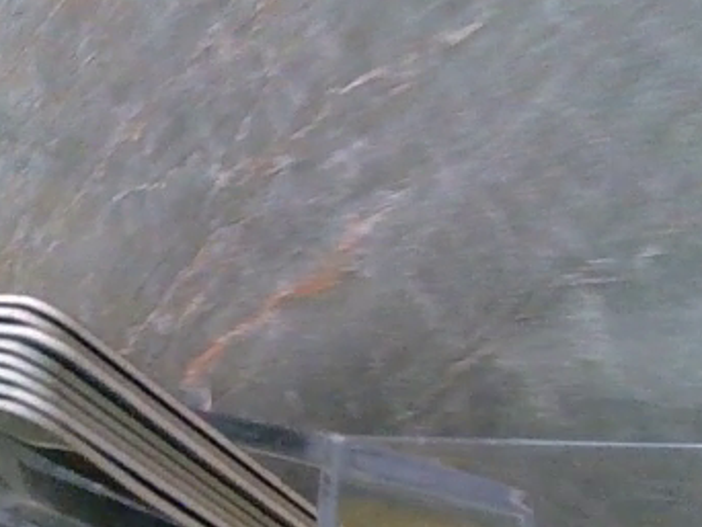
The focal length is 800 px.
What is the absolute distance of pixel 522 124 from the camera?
0.553ft

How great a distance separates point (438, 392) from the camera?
17.1 cm

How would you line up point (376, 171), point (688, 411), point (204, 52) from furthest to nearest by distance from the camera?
point (204, 52) → point (376, 171) → point (688, 411)

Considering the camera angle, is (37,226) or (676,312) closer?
(676,312)

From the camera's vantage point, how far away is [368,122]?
199 millimetres

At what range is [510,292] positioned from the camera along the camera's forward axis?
163 mm

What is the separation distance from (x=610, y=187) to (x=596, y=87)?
21 mm

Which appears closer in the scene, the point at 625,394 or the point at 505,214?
the point at 625,394

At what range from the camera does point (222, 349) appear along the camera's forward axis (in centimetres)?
22.2

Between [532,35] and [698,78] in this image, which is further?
[532,35]

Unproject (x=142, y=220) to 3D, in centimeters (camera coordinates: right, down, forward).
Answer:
(-6.8, -1.4, 26.2)

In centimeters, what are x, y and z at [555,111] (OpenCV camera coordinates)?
(4.1, -3.0, 16.4)

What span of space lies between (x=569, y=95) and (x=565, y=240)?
0.029m

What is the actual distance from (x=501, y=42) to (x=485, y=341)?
0.064 meters

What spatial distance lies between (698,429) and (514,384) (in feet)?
0.118

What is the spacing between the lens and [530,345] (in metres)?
0.158

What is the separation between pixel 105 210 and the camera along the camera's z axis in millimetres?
279

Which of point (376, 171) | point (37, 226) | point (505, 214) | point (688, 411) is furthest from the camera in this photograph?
point (37, 226)

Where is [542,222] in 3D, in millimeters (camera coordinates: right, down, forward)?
(38, -8, 161)

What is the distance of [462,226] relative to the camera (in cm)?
17.4

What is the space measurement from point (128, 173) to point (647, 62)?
0.583ft

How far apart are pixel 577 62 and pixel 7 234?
0.256 m

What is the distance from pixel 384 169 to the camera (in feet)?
0.632
